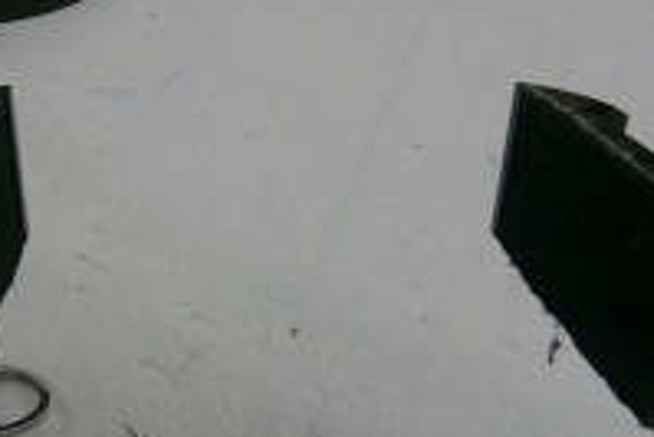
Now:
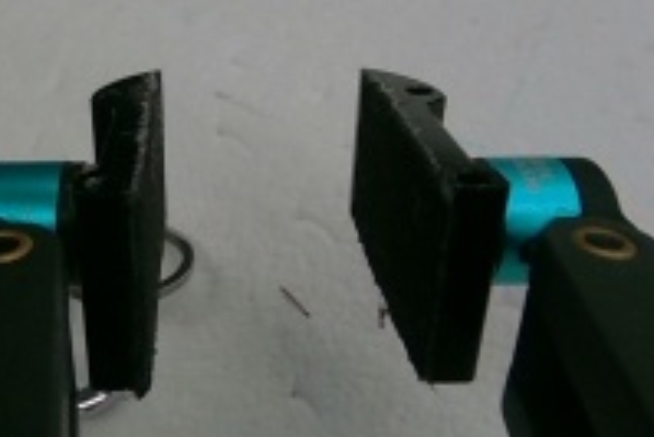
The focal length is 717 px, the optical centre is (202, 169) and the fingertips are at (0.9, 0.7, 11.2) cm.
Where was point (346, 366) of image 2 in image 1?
out of view
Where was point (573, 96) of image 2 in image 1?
[363, 266]
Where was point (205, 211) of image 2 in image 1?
[62, 359]
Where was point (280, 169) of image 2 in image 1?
[129, 321]
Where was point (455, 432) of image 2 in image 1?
out of view
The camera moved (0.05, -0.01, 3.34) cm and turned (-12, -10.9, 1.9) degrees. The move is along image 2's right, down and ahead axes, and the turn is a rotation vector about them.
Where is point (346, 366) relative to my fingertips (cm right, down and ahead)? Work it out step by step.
Same point in image 1: out of view, so can't triangulate
Depth ≈ 14.4 cm
Right of the camera = (x - centre x) × depth / focal length = (346 - 202) × 14.4 / 717 = 2.9 cm
Down from the camera = (y - centre y) × depth / focal length = (366 - 169) × 14.4 / 717 = 4.0 cm
From the fingertips = (right, down, depth) - fingertips = (2.9, 4.0, 14.4) - (0.9, 0.7, 11.2) = (2.0, 3.3, 3.2) cm
Between the fingers? no
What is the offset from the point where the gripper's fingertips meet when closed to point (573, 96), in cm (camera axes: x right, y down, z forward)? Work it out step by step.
Same point in image 1: (363, 266)
Lens distortion: small
With the camera's turn undone = (363, 266) rotated by (12, 10.9, -1.9) degrees = (514, 108)
Parallax in x = 514 - 573 = -59 px
Pixels from centre = 514 - 202 = 312 px
Depth = (focal length × move right - pixels from centre × move ahead) / parallax = (717 × 0.05 - 312 × 3.34) / (-59) = (35.85 - 1042.08) / (-59) = -1006.23 / (-59) = 17.1 cm
Right of the camera = (x - centre x) × depth / focal length = (573 - 202) × 17.1 / 717 = 8.8 cm
Down from the camera = (y - centre y) × depth / focal length = (96 - 169) × 17.1 / 717 = -1.7 cm
From the fingertips = (right, down, depth) - fingertips = (8.8, -1.7, 17.1) - (0.9, 0.7, 11.2) = (7.9, -2.4, 5.9) cm
Between the fingers? no
